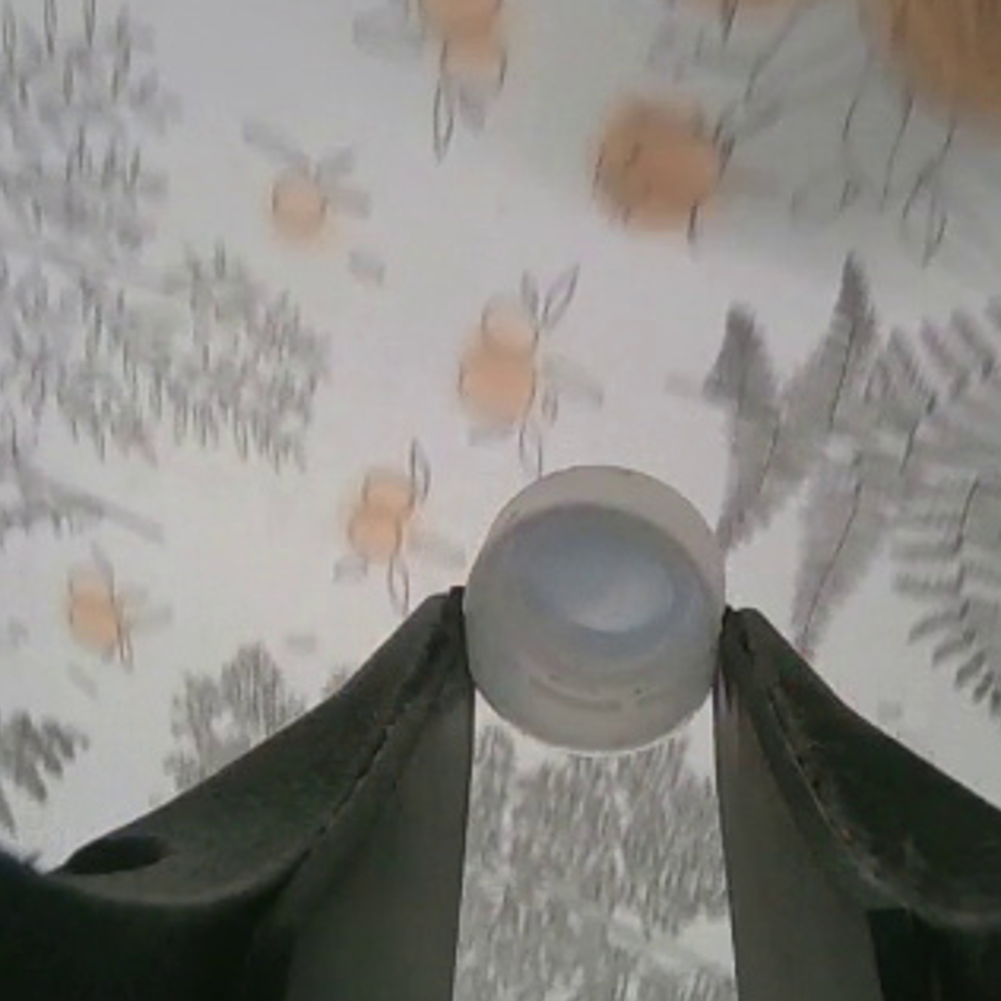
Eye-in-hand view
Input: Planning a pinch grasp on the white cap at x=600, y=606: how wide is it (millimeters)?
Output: 30 millimeters, roughly.
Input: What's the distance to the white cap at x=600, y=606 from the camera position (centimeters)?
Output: 14.4 centimeters.
